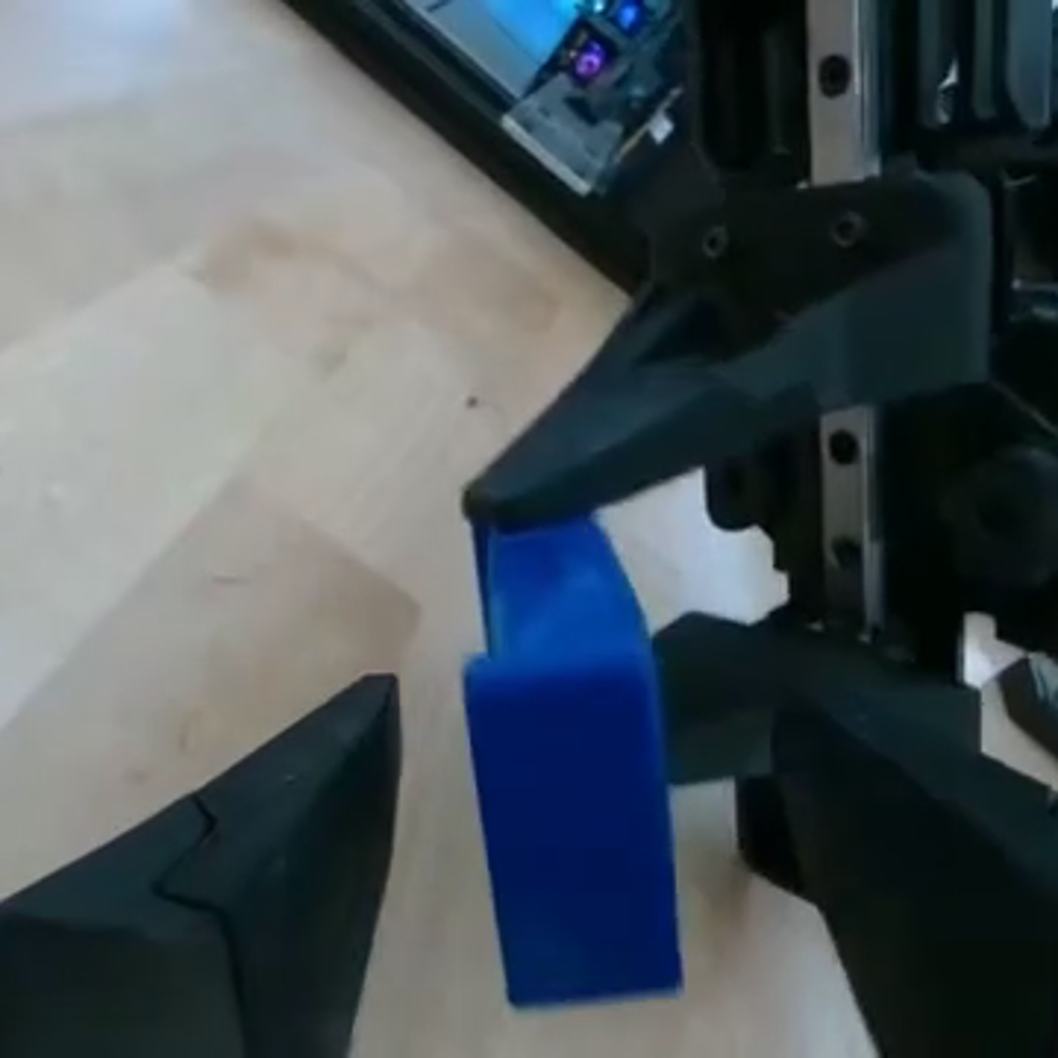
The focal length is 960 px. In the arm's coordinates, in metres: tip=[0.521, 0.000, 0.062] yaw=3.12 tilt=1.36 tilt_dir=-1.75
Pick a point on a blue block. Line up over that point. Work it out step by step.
Blue block: pixel (562, 677)
Going straight down, the gripper lands at: (323, 938)
Offset right in the picture ≈ -0.018 m (measured parallel to the ground, though from here the point appears right of the landing spot)
Offset up in the picture ≈ -0.019 m (measured parallel to the ground, though from here the point appears above the landing spot)
Picture right, in the arm's axes = (cos(yaw), sin(yaw)) = (cos(3.12), sin(3.12)) = (-1.000, 0.022)
Picture up, in the arm's axes = (-sin(yaw), cos(yaw)) = (-0.022, -1.000)
Move = offset right · picture right + offset up · picture up = -0.018 · (-1.000, 0.022) + (-0.019) · (-0.022, -1.000) = (0.018, 0.019) m
New position = tip + move = (0.521, 0.000) + (0.018, 0.019) = (0.539, 0.019) m
Length of the move = √(0.018² + 0.019²) = 0.026 m
Lined up to begin with (within 0.02 m)? 0.026 ≥ 0.02, so no
